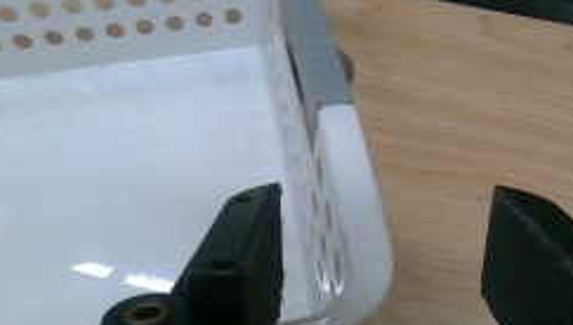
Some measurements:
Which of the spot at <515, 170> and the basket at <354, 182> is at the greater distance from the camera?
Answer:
The spot at <515, 170>.
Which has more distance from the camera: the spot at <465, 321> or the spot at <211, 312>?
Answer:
The spot at <465, 321>.
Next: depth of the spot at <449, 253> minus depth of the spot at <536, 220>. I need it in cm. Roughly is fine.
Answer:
12 cm.
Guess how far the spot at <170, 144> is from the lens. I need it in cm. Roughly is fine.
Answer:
25 cm.
